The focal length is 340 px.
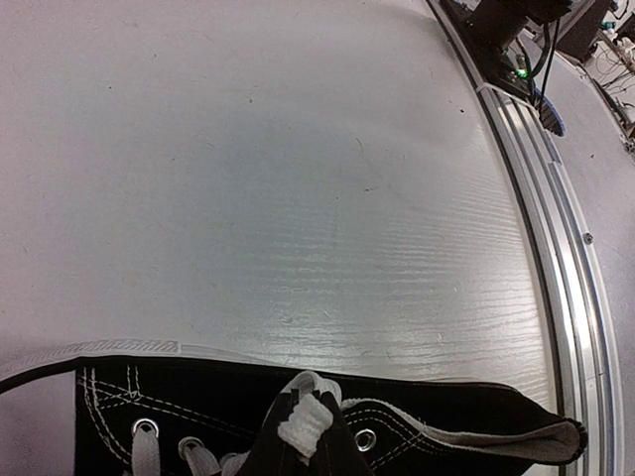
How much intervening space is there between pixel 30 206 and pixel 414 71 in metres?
0.308

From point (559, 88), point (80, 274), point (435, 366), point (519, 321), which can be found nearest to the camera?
point (80, 274)

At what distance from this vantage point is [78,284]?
0.124m

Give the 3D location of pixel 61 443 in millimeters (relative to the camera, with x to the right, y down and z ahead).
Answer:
(-101, 87, 93)

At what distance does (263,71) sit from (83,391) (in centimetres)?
21.0

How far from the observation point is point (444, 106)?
26.5cm

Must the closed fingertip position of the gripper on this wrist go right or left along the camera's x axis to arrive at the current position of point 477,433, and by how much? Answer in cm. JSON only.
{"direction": "right", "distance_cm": 6.6}

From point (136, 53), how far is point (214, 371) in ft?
0.678

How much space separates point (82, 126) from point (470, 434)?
0.784 ft

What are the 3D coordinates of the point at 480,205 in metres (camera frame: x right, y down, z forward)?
(0.125, -0.019, 0.224)

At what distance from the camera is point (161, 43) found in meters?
0.198

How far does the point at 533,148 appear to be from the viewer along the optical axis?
0.274 metres

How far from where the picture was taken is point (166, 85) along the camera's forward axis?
0.183 m

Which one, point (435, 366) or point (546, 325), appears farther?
point (546, 325)

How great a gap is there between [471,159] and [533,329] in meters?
0.139

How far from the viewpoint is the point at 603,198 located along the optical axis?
0.979ft

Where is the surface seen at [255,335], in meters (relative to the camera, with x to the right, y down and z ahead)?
(-0.023, 0.045, 0.141)

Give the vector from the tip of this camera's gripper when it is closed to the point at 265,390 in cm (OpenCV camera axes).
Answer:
(-1.5, 0.2, 1.2)

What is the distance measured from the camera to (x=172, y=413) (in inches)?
3.59

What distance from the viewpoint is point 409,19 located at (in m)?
0.333

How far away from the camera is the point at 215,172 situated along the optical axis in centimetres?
16.9

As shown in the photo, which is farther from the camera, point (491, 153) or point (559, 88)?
point (559, 88)

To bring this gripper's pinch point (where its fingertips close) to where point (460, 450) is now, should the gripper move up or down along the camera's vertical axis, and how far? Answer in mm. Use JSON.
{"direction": "down", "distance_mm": 32}

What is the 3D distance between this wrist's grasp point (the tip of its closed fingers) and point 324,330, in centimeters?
5.8

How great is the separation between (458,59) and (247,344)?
0.364 m

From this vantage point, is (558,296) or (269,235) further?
(558,296)

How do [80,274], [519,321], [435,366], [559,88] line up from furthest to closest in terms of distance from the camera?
1. [559,88]
2. [519,321]
3. [435,366]
4. [80,274]
